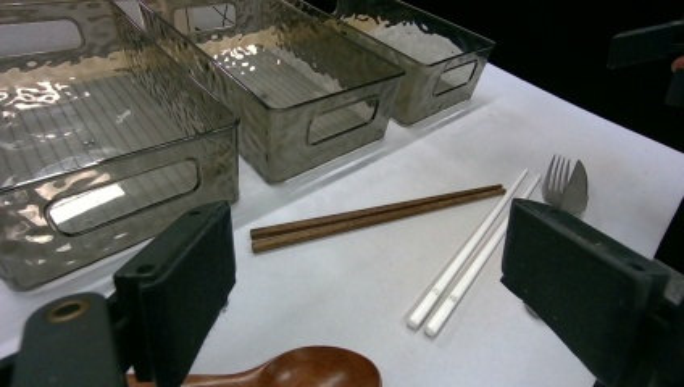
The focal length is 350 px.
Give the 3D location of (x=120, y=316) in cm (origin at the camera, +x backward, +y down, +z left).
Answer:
(-6.1, 2.1, 3.9)

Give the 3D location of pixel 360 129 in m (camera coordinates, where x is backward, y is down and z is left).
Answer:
(-0.340, -0.062, -0.018)

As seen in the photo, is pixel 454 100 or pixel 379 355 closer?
pixel 379 355

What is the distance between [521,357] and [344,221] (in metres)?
0.155

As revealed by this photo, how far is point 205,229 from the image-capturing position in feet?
0.247

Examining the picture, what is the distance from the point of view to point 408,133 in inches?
15.73

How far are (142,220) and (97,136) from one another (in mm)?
139

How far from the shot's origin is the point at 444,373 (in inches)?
8.42

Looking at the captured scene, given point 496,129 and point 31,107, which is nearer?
point 31,107

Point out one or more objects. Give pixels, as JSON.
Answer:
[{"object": "wooden spoon", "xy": [315, 371]}]

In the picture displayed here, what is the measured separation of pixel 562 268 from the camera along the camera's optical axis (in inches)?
2.90

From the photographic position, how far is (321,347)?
201 mm

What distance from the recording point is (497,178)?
1.204 ft

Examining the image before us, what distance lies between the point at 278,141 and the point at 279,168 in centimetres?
3.0

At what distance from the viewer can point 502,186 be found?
1.160 feet

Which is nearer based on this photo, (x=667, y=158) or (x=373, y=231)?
(x=373, y=231)

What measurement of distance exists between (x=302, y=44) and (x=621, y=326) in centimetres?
43.6

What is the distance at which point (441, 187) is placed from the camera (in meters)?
0.341
